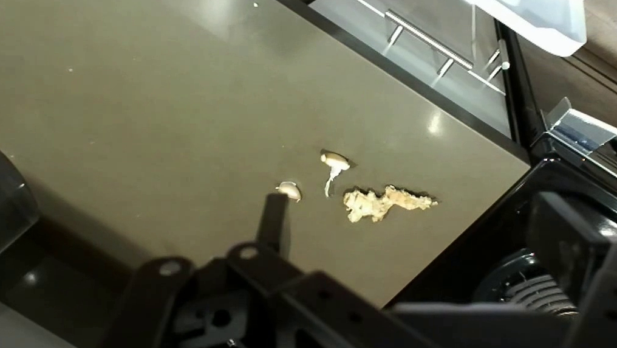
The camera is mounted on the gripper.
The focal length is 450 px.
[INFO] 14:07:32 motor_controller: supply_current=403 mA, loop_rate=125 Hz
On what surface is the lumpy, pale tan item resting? On the grey-brown countertop
Distance from camera to the spot at pixel [327, 123]: does it exceed 300 millimeters? True or false? true
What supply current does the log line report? 403 mA
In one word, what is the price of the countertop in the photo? Unknown
dist the spot at pixel [336, 161] to the dark counter at pixel [150, 100] (mm)? 250 millimeters
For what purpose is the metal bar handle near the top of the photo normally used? Pulling something open
Estimate how far from the lens the dark counter at pixel [150, 100] is. Measure in mm. 573 millimeters
